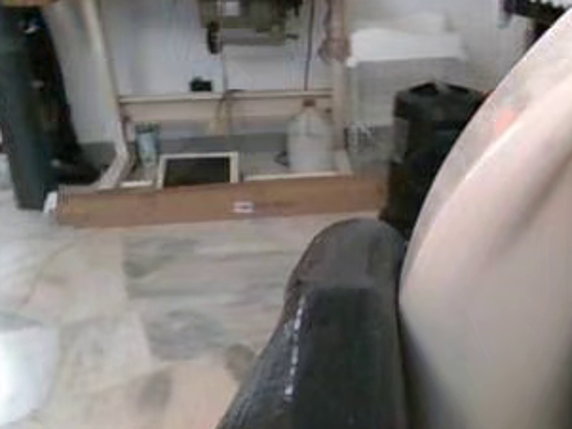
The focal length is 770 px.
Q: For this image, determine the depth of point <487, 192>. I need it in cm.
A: approx. 6.2 cm
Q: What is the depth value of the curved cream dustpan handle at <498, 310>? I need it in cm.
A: approx. 6.7 cm
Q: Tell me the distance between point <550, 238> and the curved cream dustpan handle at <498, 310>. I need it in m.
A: approx. 0.008 m
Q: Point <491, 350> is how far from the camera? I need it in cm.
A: approx. 6.9 cm
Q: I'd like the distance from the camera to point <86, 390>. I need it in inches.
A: approx. 57.0 in
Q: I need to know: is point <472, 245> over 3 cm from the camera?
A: yep
